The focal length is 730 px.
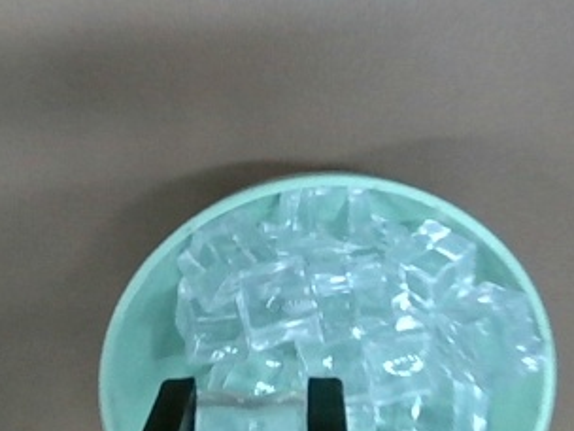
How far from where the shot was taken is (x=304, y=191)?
0.221 metres

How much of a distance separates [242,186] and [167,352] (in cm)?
6.1

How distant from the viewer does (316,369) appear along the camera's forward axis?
232 mm

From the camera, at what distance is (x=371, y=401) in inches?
9.33

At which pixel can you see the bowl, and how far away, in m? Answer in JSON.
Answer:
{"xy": [129, 358], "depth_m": 0.220}

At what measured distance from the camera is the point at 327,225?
228 millimetres

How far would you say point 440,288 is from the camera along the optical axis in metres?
0.228

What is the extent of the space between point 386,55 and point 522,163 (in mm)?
62

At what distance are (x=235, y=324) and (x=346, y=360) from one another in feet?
0.121

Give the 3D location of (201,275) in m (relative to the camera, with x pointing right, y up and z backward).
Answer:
(-0.026, -0.018, -0.226)

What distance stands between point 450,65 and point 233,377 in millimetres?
124

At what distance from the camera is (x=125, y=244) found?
26.1 cm

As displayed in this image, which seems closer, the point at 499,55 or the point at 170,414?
the point at 170,414

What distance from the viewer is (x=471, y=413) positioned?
0.235 m

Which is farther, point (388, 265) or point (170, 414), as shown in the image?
point (388, 265)

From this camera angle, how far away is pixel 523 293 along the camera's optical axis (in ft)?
0.691

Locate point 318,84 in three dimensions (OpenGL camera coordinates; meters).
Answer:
(0.011, 0.044, -0.244)

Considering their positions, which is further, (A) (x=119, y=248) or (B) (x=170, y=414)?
(A) (x=119, y=248)
